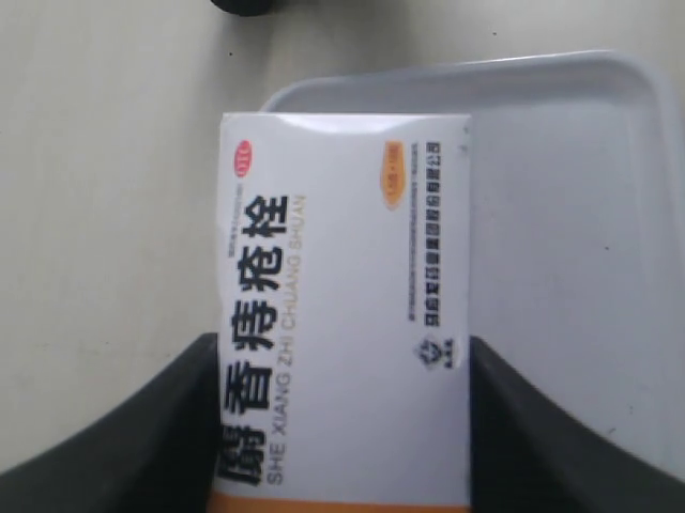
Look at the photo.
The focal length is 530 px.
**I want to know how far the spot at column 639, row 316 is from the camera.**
I'd say 207 mm.

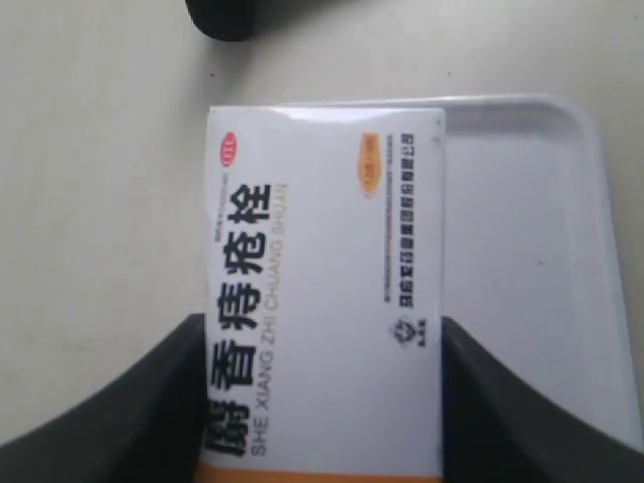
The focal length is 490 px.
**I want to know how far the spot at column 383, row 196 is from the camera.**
I'd say 100 mm.

